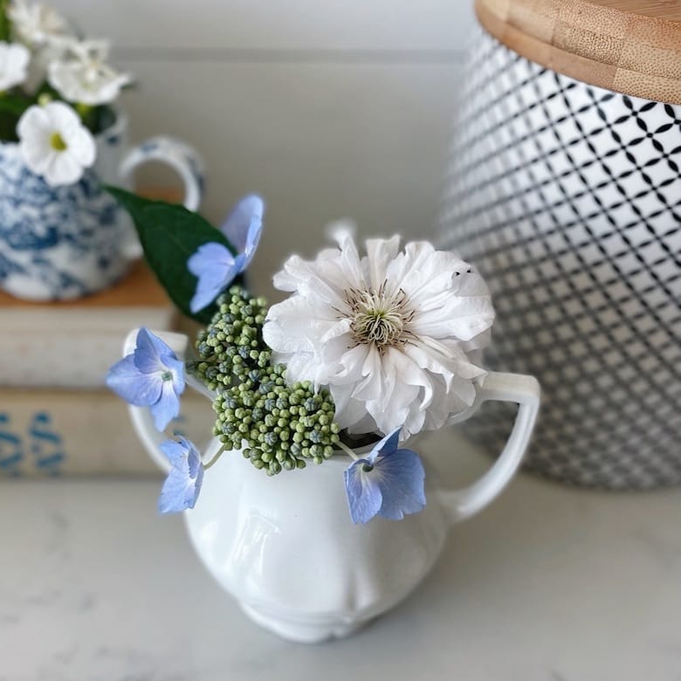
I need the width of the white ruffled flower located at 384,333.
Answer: For the white ruffled flower located at 384,333, the width is 8.0 cm.
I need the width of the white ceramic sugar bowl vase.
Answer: For the white ceramic sugar bowl vase, the width is 13.4 cm.
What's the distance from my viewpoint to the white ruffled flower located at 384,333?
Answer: The white ruffled flower located at 384,333 is at a depth of 47.1 cm.
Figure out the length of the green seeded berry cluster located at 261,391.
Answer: In real life, the green seeded berry cluster located at 261,391 is about 6.7 cm long.
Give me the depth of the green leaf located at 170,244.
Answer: The estimated depth of the green leaf located at 170,244 from the camera is 53.8 cm.
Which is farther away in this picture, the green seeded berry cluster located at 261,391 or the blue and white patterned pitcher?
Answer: Ranking the green seeded berry cluster located at 261,391 and the blue and white patterned pitcher by depth, the farther comes out as the blue and white patterned pitcher.
